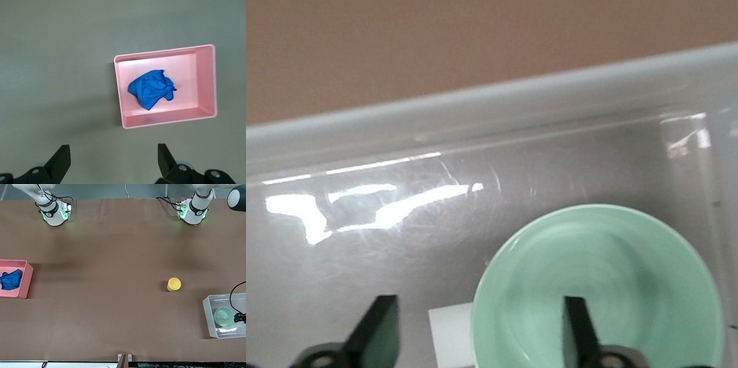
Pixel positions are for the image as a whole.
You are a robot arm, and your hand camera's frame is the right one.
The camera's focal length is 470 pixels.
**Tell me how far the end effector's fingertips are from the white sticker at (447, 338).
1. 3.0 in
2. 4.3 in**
2.

